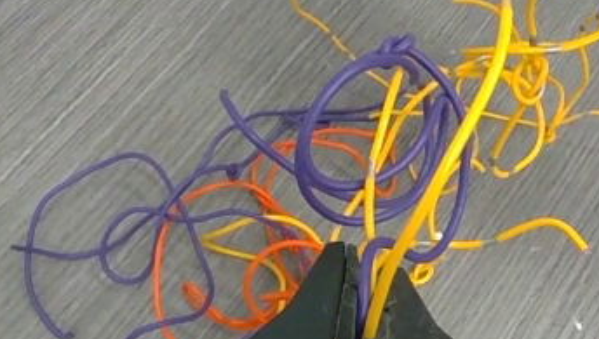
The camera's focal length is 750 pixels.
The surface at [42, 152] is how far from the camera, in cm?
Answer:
~29.2 cm
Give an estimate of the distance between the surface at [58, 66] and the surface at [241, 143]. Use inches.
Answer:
~3.0 in
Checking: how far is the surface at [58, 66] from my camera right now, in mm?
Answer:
~304 mm
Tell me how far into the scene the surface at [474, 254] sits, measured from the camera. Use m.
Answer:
~0.284 m
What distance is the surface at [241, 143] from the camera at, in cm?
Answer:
~29.6 cm
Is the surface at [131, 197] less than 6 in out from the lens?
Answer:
no
